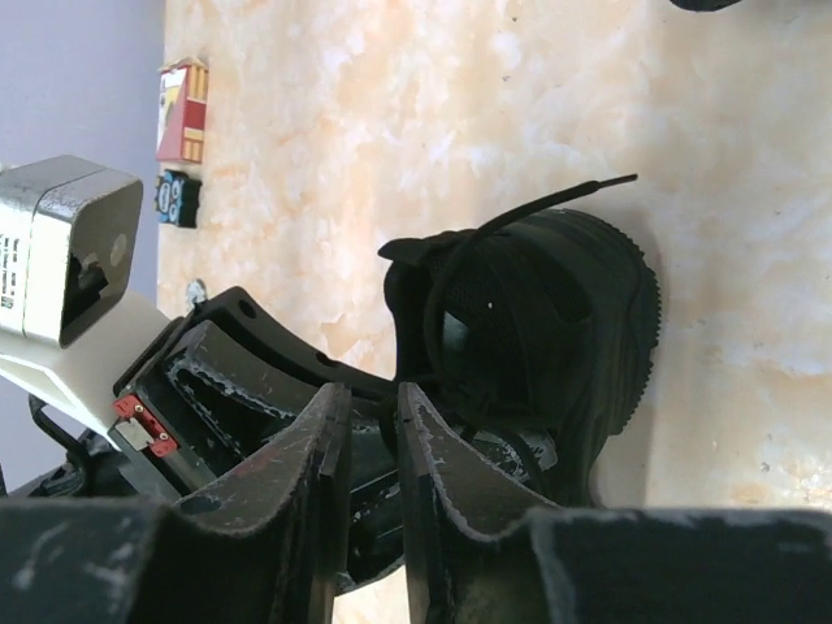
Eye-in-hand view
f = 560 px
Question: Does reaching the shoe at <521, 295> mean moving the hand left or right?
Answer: right

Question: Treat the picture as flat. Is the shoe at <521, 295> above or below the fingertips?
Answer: above

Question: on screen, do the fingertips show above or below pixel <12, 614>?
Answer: above

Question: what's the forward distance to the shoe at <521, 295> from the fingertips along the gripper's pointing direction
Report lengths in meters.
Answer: 0.053 meters

